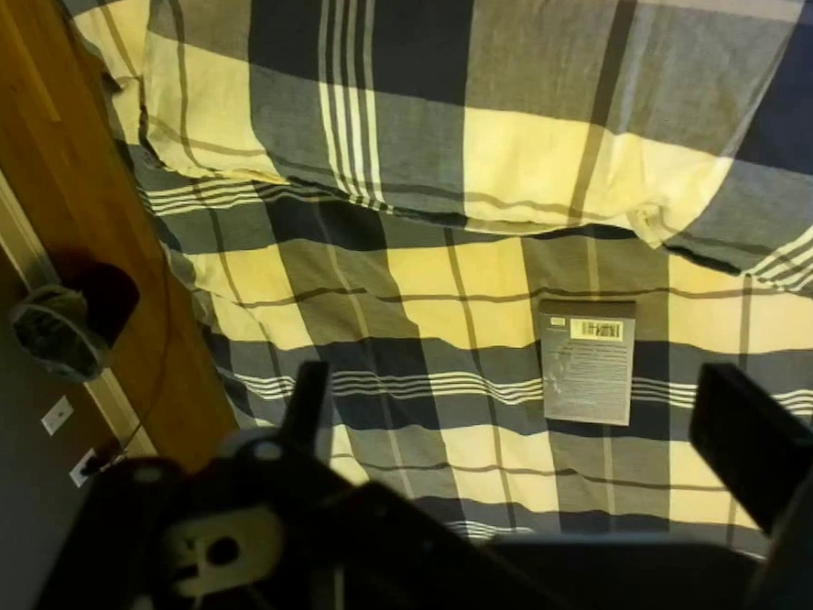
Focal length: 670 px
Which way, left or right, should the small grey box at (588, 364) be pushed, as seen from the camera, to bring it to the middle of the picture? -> left
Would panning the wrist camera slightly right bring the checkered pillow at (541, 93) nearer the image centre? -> yes
